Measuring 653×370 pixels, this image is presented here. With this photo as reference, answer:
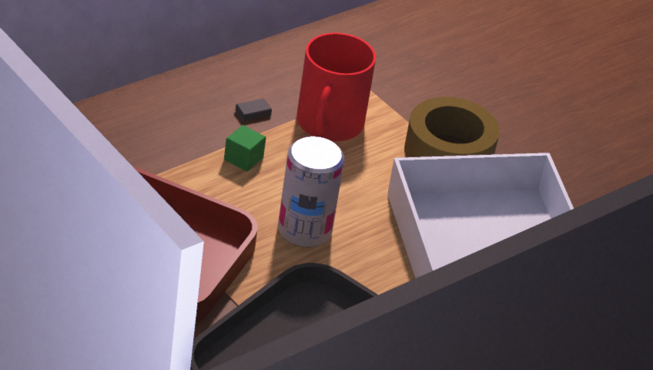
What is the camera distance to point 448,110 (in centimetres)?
241.9

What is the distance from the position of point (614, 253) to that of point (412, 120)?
723mm

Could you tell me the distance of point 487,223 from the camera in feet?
7.601

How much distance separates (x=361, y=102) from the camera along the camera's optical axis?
2.385m

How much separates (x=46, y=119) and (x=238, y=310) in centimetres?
62.9

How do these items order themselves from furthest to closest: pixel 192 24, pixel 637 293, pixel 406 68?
pixel 192 24, pixel 406 68, pixel 637 293

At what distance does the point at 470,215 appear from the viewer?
7.625 ft

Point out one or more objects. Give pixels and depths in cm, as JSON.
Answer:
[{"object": "cube", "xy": [245, 148], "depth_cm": 232.0}, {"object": "can", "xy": [310, 191], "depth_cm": 218.6}]

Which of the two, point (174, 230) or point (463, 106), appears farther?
point (463, 106)

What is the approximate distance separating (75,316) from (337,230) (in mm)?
711

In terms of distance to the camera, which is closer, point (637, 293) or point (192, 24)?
point (637, 293)

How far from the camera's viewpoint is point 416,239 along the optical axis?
87.40 inches

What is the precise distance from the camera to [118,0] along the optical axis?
263.1 cm

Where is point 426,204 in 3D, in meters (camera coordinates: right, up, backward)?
(0.124, -0.024, -2.330)

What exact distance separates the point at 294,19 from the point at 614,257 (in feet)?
4.185

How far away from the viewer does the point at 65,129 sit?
1504mm

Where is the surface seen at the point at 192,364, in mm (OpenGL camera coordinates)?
(-144, -193, -2040)

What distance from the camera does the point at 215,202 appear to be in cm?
224.0
